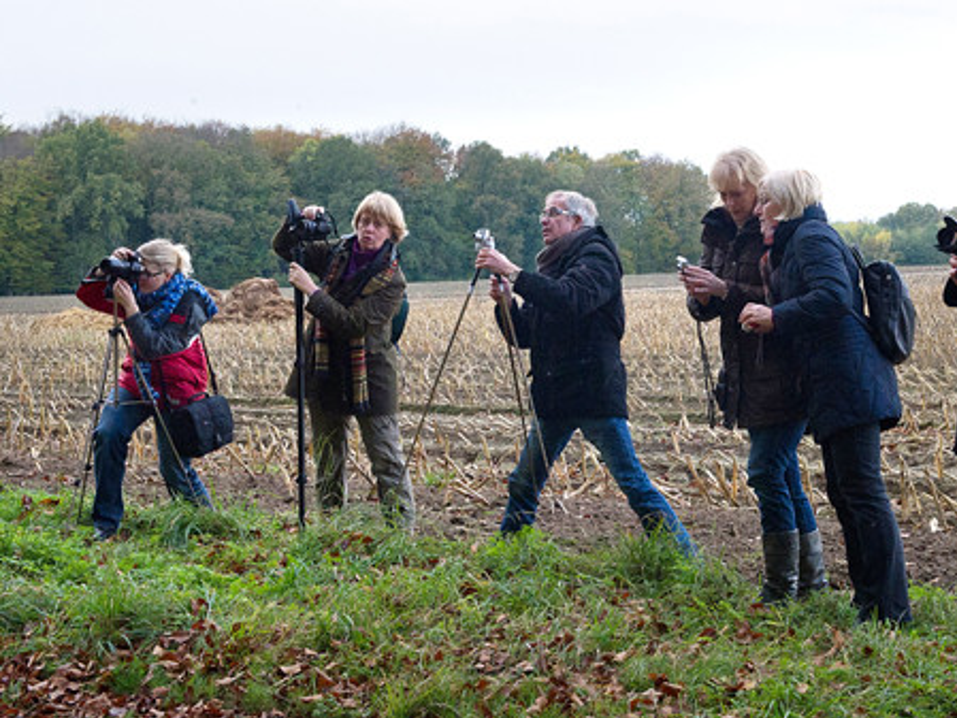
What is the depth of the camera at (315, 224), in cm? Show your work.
Opposite edges: (284, 223), (334, 223)
Physical size ~ 26.8 cm
Size in the image = 334 - 284 = 50 px
Focal length ~ 1180 px
Distance = focal length * physical size / size in the image = 1180 * 26.8 / 50 = 632.5 cm
